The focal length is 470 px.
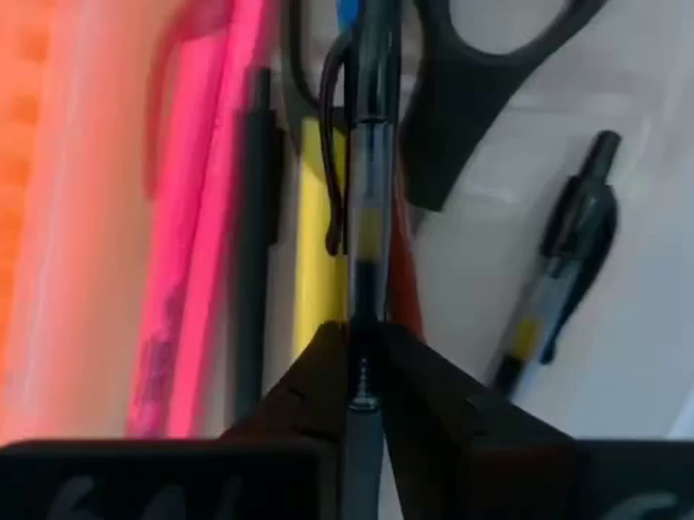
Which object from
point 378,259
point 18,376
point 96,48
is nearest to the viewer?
point 378,259

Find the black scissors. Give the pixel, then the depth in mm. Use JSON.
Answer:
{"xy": [500, 87], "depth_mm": 108}

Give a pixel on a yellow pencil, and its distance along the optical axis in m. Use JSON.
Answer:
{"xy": [315, 244], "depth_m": 0.103}

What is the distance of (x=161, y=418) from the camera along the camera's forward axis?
125 millimetres

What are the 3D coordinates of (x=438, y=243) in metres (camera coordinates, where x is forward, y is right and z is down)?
(0.121, 0.023, -0.004)

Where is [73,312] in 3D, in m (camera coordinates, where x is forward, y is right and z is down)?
(0.130, -0.080, 0.015)

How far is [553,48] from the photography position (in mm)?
109

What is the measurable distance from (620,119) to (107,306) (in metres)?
0.142

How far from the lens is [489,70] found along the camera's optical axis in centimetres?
10.7

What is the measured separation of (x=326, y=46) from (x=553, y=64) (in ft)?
0.172

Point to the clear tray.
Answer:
(660,260)

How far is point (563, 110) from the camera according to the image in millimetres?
112

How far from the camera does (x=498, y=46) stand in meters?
0.108

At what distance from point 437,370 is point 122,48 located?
10.9 cm

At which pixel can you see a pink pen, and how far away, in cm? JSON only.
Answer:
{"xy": [190, 215], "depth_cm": 11.5}

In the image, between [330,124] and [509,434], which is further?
[330,124]

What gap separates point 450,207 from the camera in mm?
116

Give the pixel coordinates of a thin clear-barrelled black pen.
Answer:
[367,174]

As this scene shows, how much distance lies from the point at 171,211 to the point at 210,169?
0.048 feet

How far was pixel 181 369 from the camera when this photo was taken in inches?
4.80

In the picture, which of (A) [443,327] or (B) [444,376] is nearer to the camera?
(B) [444,376]

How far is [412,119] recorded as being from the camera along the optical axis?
0.110 m
